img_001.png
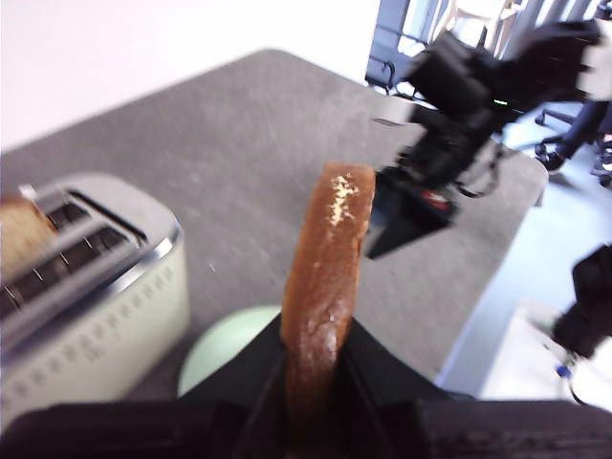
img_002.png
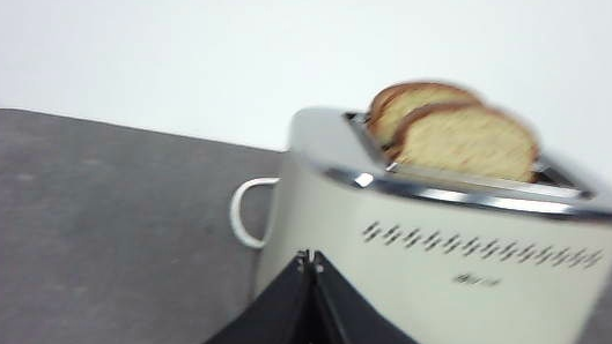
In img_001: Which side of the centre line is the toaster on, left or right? Left
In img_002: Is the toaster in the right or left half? Right
